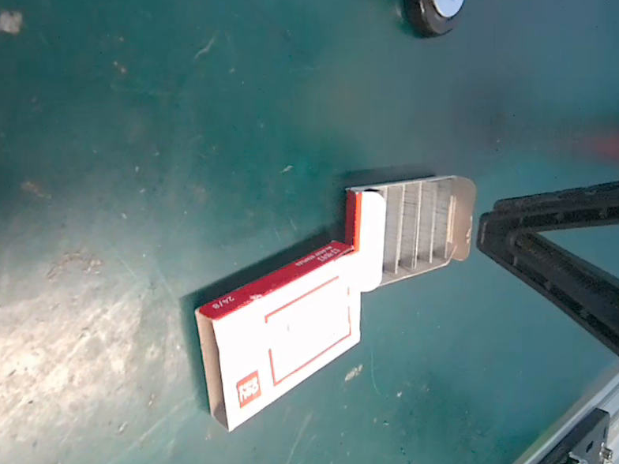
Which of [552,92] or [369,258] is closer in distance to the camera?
[369,258]

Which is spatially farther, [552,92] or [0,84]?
[552,92]

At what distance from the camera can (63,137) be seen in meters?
0.129

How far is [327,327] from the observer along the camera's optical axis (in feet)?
0.671

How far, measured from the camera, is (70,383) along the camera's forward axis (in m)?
0.145

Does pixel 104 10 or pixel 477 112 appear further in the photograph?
pixel 477 112

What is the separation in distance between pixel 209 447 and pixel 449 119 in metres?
0.174

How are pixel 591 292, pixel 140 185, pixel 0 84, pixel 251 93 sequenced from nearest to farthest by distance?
pixel 0 84 < pixel 140 185 < pixel 251 93 < pixel 591 292

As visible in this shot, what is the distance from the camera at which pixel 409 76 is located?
9.19 inches

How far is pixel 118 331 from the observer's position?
0.501 feet

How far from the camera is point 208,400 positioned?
18.4 centimetres

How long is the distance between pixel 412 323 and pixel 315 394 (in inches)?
2.69

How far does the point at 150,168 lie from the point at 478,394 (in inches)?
10.31

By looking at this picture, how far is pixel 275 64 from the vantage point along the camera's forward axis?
0.177 meters

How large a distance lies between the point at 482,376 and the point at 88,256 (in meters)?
0.265

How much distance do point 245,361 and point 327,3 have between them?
12.1 cm

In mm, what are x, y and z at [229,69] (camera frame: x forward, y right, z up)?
(164, -26, 48)

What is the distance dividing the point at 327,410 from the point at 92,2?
0.177 metres

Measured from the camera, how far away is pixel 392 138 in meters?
0.234

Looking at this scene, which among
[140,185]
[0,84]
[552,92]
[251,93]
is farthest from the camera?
[552,92]

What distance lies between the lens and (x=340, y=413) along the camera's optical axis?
0.242 m

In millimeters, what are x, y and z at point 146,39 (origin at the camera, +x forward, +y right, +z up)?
(141, -47, 50)

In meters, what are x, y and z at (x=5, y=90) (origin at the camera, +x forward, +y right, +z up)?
(0.117, -0.074, 0.032)
